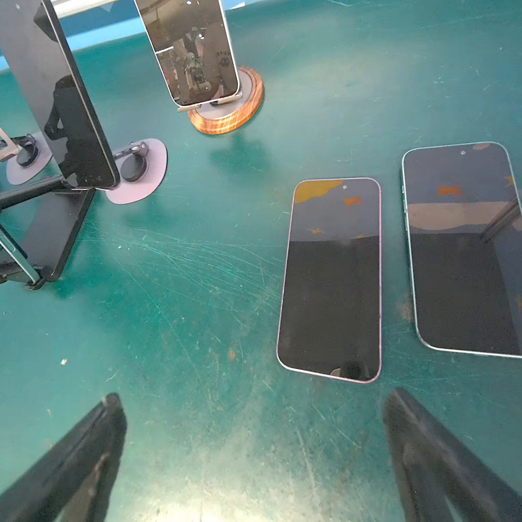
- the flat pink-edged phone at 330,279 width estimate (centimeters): 7.1
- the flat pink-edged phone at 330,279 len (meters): 0.150
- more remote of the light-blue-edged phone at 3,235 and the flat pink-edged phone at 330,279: light-blue-edged phone
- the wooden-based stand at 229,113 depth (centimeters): 32.0
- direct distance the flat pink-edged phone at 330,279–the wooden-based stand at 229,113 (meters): 0.202
